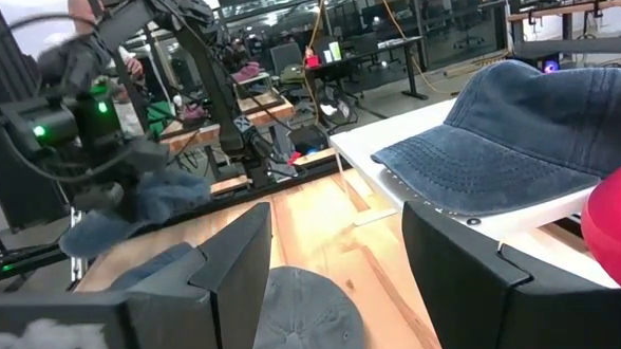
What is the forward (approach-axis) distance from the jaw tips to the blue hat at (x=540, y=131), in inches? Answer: 5.6 in.
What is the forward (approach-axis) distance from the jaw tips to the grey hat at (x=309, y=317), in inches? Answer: 7.4 in.
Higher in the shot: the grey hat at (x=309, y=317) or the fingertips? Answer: The fingertips.
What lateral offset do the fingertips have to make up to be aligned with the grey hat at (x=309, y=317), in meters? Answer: Left by 0.013 m.
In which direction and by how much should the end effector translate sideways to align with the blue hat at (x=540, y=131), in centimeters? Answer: Right by 15.5 cm.
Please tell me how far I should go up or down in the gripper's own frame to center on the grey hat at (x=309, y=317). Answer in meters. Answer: Down by 0.229 m.
